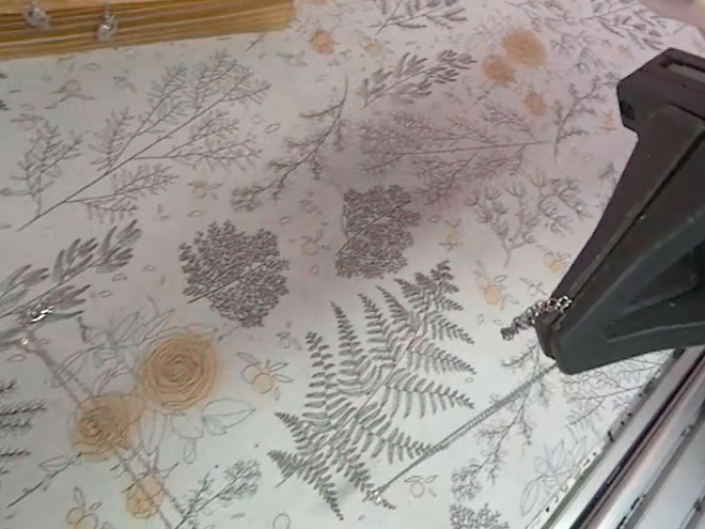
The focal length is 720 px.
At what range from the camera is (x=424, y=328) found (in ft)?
1.425

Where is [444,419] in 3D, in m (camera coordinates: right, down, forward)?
(0.055, 0.079, 0.417)

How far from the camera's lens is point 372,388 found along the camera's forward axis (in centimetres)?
41.5

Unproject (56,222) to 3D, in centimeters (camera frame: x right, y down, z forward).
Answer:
(-15.1, -2.5, 41.3)

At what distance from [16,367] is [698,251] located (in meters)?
0.318

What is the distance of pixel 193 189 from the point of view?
0.437 m

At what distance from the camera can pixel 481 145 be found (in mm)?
494

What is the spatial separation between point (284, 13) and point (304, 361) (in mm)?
218

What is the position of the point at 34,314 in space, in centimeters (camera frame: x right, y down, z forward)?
(-15.1, 1.9, 39.4)

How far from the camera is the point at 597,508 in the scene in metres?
0.419

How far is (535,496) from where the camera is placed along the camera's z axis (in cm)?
41.3

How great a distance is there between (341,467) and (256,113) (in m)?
0.206

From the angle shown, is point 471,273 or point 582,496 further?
point 471,273

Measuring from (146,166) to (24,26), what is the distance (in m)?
0.097

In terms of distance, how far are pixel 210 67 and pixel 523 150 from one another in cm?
22.0

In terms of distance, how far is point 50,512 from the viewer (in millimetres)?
365

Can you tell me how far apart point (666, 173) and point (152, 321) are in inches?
11.29

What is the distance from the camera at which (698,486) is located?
1.428 ft

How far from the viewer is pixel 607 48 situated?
1.859 ft
